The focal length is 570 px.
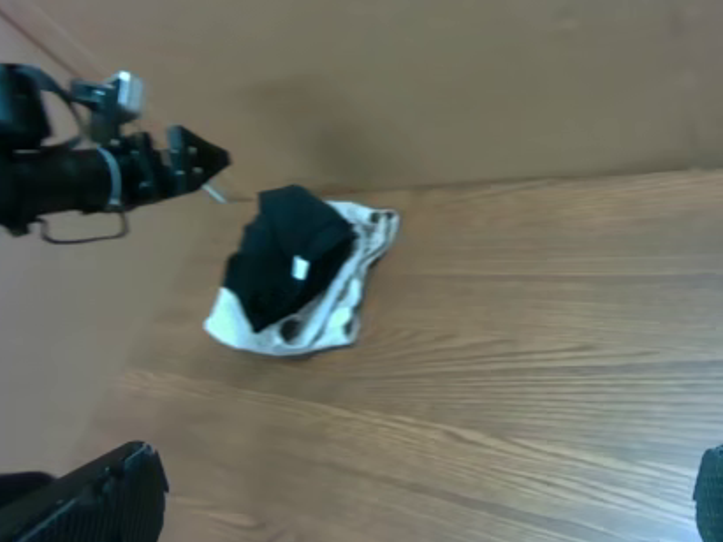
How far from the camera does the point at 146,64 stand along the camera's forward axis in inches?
35.97

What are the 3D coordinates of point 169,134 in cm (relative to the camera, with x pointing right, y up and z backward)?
(-18.9, 13.7, -59.4)

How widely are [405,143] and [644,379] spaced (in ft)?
1.562

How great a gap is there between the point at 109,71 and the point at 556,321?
80.4cm

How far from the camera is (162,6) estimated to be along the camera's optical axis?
791mm

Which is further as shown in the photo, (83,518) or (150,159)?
(150,159)

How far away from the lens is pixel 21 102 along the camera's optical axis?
0.513 metres

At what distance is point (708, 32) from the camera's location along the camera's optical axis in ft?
1.762

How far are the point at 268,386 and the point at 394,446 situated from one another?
0.253 m

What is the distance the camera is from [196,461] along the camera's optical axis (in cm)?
87.4

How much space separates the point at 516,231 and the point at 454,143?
157 millimetres

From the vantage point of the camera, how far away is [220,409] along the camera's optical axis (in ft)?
2.980

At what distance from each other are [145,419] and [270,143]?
19.84 inches

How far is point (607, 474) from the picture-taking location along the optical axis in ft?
1.808

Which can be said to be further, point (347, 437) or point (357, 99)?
point (357, 99)

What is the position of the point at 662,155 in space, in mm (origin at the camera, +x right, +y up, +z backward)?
(390, 150, -695)

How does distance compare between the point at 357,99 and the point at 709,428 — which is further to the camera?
the point at 357,99

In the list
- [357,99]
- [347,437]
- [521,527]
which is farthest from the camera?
[357,99]

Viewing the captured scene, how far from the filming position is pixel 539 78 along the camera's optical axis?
0.663m

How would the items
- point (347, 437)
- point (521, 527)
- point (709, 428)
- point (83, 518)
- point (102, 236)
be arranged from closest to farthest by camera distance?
point (83, 518), point (709, 428), point (521, 527), point (347, 437), point (102, 236)

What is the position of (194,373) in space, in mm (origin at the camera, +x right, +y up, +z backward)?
(-273, -171, -989)

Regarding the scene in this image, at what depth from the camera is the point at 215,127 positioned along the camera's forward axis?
3.297ft

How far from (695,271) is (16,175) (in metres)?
0.673
